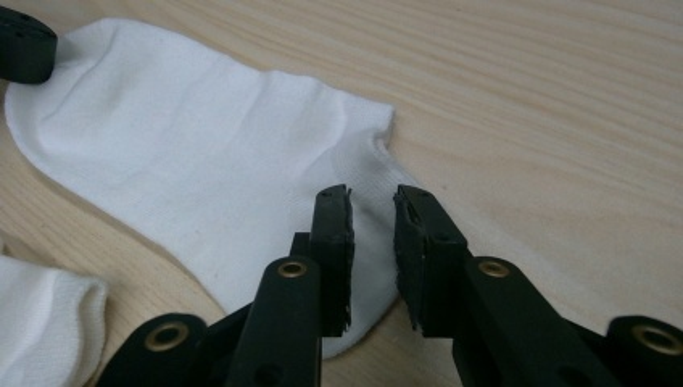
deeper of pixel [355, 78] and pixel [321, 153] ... pixel [355, 78]
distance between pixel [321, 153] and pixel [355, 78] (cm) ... 5.2
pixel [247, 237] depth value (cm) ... 10.3
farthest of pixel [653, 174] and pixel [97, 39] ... pixel [97, 39]
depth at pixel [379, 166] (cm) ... 10.6
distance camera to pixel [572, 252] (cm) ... 11.0
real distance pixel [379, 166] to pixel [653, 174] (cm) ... 9.8
